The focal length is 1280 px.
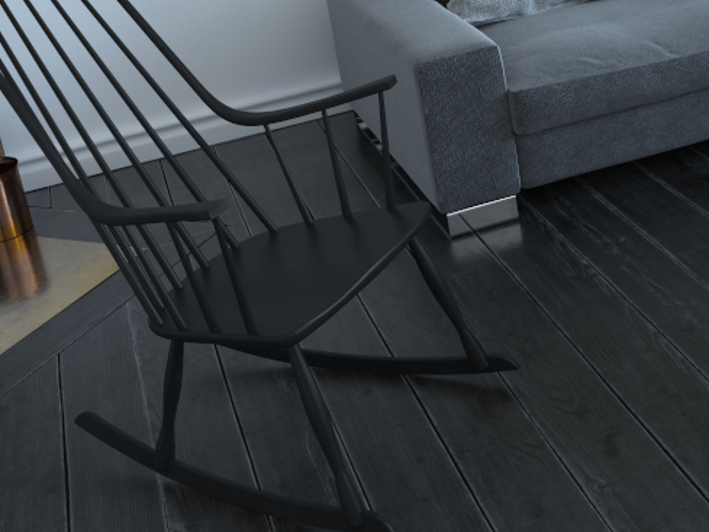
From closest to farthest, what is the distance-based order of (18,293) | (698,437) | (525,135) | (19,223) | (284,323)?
(284,323) < (698,437) < (525,135) < (18,293) < (19,223)

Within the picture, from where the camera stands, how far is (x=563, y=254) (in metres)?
3.07

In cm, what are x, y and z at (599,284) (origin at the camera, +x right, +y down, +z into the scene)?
(55, 4, 290)

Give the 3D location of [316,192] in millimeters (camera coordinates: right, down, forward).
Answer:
(-107, -212, 3681)

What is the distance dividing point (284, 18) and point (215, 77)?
294mm

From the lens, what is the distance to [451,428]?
253 cm

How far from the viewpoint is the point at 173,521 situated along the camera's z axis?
245 cm

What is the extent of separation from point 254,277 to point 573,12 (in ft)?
4.91

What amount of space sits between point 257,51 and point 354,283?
6.59ft

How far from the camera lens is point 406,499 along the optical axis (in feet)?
7.76

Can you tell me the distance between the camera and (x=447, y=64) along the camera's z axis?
3.04 m

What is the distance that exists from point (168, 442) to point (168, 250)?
1.07 metres

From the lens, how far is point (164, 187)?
3.93 m

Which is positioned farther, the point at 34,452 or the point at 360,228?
the point at 34,452

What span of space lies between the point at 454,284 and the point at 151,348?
27.9 inches

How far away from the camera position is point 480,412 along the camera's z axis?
256 cm

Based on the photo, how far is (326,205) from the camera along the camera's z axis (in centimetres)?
359

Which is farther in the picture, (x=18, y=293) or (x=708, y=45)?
(x=18, y=293)

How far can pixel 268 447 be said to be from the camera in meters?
2.59

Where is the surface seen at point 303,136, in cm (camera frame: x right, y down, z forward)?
(-16, -41, 410)

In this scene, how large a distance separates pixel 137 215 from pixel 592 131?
142cm

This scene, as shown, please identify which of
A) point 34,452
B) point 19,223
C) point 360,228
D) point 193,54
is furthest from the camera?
point 193,54
